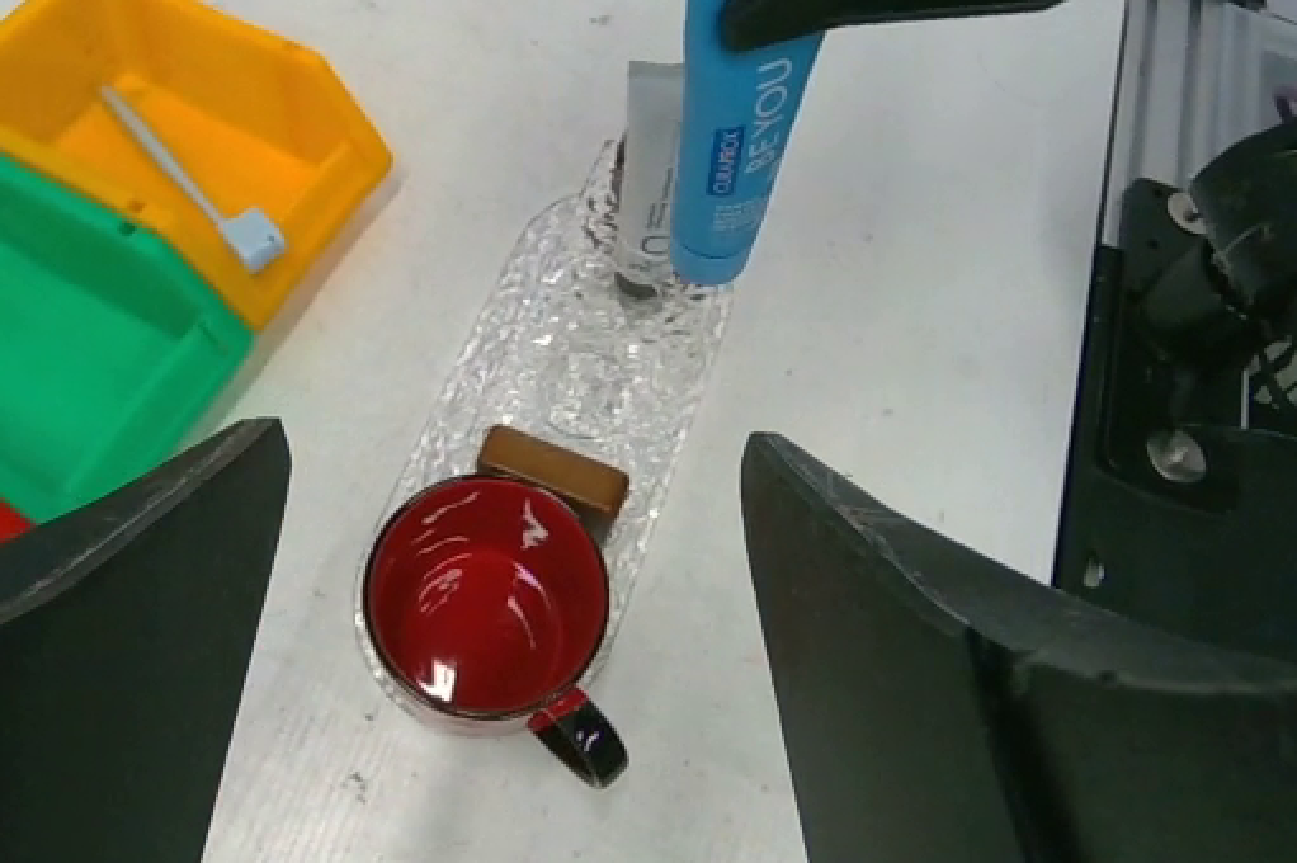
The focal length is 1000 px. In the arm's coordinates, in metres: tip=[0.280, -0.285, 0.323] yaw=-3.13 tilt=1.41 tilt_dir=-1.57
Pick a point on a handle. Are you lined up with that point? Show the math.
Handle: pixel (574, 729)
Spot straight below the gripper: (473, 708)
Gap right in the image ≈ 0.035 m
Gap up in the image ≈ -0.004 m
Image right, in the arm's axes = (cos(yaw), sin(yaw)) = (cos(-3.13), sin(-3.13)) = (-1.000, -0.012)
Image up, in the arm's axes = (-sin(yaw), cos(yaw)) = (0.012, -1.000)
Move = gap right × image right + gap up × image up = 0.035 × (-1.000, -0.012) + (-0.004) × (0.012, -1.000) = (-0.035, 0.004) m
New position = tip + move = (0.280, -0.285) + (-0.035, 0.004) = (0.245, -0.281) m
Distance to move = √((-0.035)² + 0.004²) = 0.035 m
Lined up (within 0.02 m)? 0.035 ≥ 0.02, so no
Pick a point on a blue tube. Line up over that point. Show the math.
Blue tube: pixel (742, 97)
Spot straight below the gripper: (473, 708)
Gap right in the image ≈ 0.056 m
Gap up in the image ≈ 0.117 m
Image right, in the arm's axes = (cos(yaw), sin(yaw)) = (cos(-3.13), sin(-3.13)) = (-1.000, -0.012)
Image up, in the arm's axes = (-sin(yaw), cos(yaw)) = (0.012, -1.000)
Move = gap right × image right + gap up × image up = 0.056 × (-1.000, -0.012) + 0.117 × (0.012, -1.000) = (-0.055, -0.118) m
New position = tip + move = (0.280, -0.285) + (-0.055, -0.118) = (0.225, -0.403) m
Distance to move = √((-0.055)² + (-0.118)²) = 0.130 m
Lined up before moving (within 0.02 m)? 0.130 ≥ 0.02, so no
